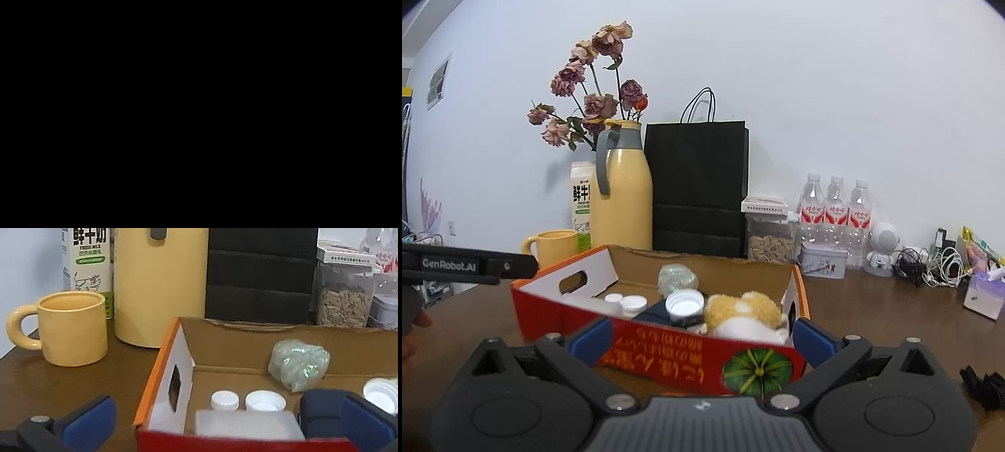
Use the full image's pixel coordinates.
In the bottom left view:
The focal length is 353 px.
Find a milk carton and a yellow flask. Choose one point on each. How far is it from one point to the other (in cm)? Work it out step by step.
Milk carton: pixel (87, 240), depth ≈ 53.4 cm
Yellow flask: pixel (159, 259), depth ≈ 45.7 cm
Gap in the image plane ≈ 14.7 cm
Depth gap = 53.4 - 45.7 = 7.7 cm
Straight-line distance = √(gap in the image plane² + depth gap²) = √(14.7² + 7.7²) = 16.6 cm
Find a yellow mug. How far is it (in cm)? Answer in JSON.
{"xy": [73, 328], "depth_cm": 40.7}
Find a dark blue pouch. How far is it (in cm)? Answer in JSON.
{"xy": [317, 408], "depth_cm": 32.4}
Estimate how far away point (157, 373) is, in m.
0.280
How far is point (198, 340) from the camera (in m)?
0.430
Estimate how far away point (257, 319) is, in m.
0.634
